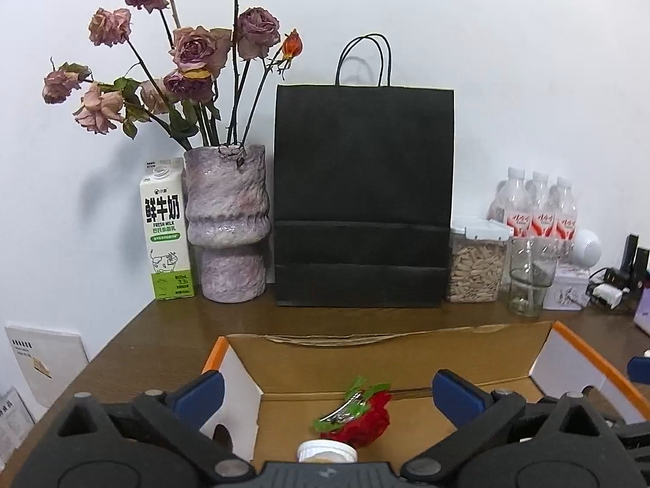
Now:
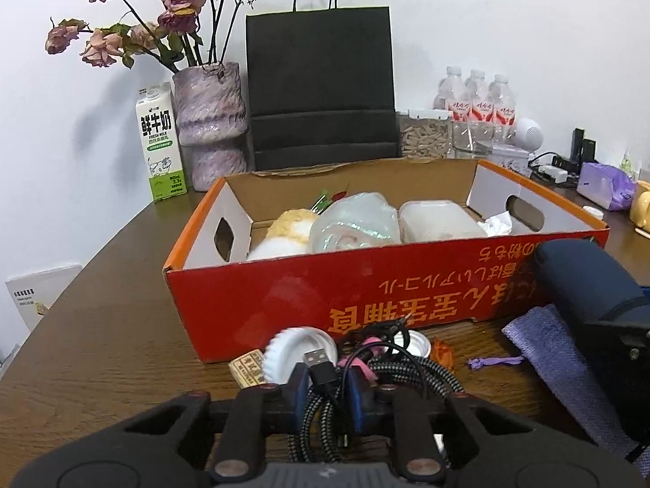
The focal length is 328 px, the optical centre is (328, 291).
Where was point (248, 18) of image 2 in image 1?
[280, 88]
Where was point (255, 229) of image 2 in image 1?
[265, 403]
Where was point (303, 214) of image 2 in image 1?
hidden
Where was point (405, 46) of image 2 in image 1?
[463, 138]
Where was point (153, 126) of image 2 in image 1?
[158, 212]
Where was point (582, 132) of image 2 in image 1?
[636, 238]
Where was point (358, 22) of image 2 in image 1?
[415, 107]
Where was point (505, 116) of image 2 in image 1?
[565, 230]
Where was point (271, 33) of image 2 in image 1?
[306, 111]
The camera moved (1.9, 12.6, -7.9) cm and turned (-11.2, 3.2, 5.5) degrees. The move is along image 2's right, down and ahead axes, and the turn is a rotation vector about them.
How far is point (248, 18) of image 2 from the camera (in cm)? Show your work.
Match in image 1: (280, 88)
Lens distortion: too large to triangulate
Depth ≈ 40.3 cm
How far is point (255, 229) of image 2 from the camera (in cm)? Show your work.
Match in image 1: (265, 403)
Lens distortion: too large to triangulate
Depth ≈ 37.5 cm
